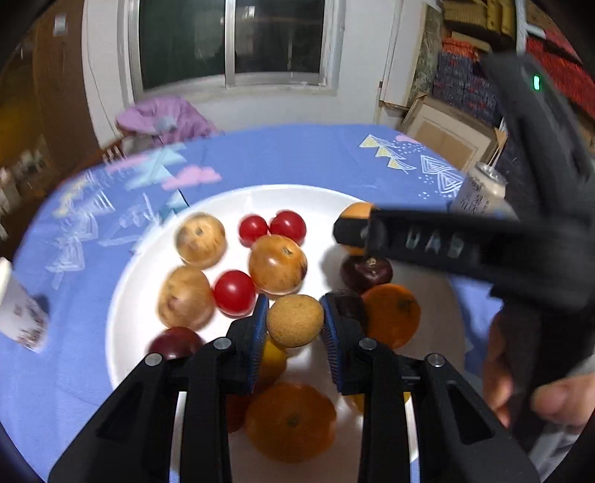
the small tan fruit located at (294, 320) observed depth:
10 cm.
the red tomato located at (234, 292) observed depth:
14 cm.
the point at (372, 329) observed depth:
13 cm.
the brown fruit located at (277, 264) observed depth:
15 cm.
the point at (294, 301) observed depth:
11 cm.
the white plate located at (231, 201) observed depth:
21 cm.
